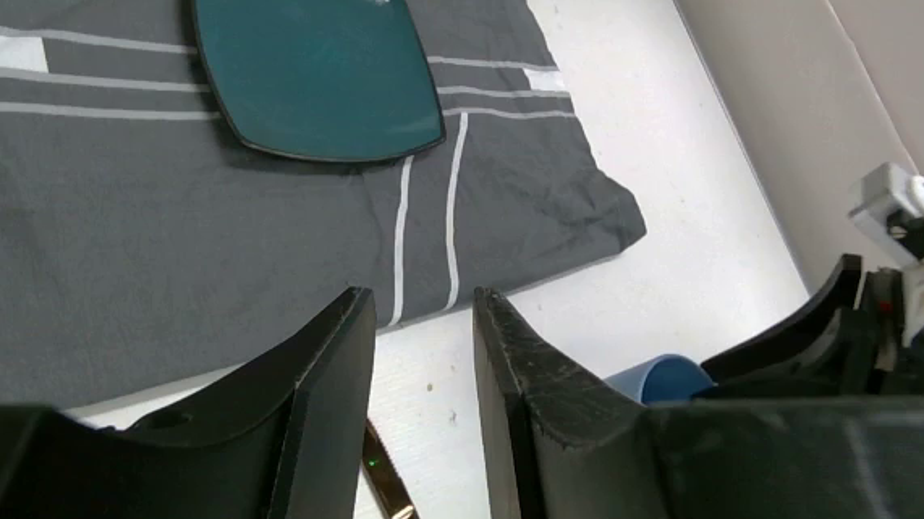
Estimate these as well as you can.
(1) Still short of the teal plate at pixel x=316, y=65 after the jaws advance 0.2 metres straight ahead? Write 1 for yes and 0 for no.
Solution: 1
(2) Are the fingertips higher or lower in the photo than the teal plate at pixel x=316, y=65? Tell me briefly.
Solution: In the photo, the fingertips appear lower than the teal plate at pixel x=316, y=65.
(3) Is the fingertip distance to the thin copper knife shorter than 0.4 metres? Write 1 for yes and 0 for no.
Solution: 1
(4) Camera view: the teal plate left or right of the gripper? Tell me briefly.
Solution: Looks like left.
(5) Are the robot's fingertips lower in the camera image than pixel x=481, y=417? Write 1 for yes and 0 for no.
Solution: 0.
